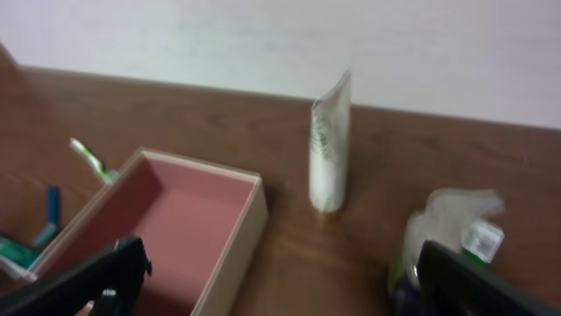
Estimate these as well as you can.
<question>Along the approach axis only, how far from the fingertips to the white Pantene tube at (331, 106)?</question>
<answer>Still 0.200 metres.</answer>
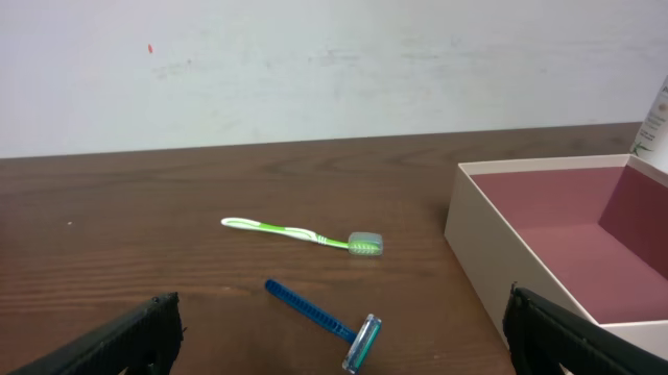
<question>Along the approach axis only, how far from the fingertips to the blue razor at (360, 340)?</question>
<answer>Still 0.110 metres.</answer>
